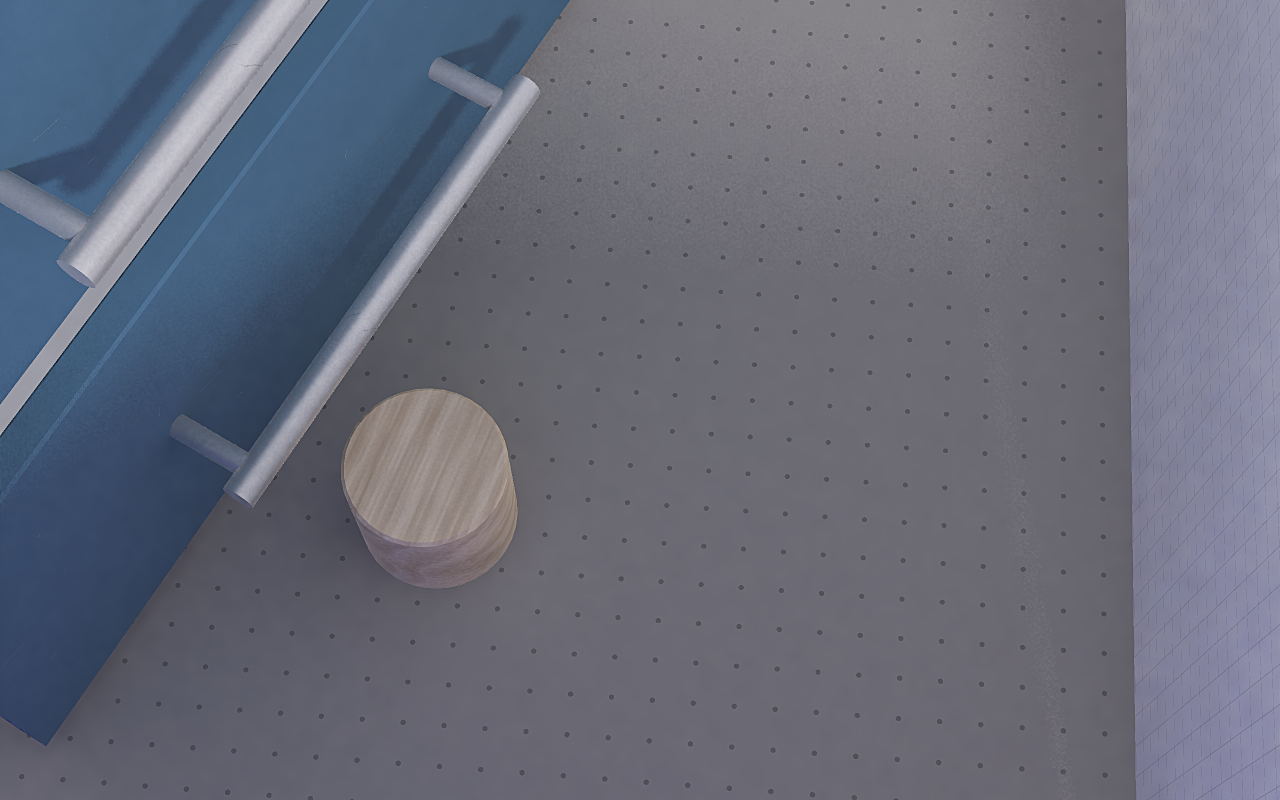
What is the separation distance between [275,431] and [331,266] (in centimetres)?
8.0

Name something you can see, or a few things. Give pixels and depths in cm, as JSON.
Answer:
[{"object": "cylinder", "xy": [430, 487], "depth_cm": 64.8}]

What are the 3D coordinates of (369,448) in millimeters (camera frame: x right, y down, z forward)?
(-88, 16, 653)

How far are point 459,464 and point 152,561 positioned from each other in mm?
108

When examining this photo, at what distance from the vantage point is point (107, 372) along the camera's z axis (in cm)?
56.1

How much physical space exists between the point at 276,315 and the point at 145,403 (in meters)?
0.071

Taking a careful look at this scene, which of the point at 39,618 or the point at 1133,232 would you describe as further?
the point at 1133,232

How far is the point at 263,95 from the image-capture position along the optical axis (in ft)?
1.920

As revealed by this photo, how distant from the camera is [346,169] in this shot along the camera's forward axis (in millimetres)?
644

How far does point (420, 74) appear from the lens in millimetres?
661

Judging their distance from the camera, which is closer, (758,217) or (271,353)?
(271,353)

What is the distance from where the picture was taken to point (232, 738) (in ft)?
2.201

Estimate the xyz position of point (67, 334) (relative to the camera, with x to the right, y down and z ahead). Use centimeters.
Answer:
(-20.4, -2.3, 71.1)

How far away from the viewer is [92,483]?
589 millimetres

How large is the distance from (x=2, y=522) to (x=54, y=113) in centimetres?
12.3

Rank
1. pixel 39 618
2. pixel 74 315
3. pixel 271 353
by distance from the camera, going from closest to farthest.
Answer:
pixel 39 618
pixel 271 353
pixel 74 315

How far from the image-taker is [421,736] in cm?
67.1

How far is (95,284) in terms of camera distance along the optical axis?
47.4 centimetres
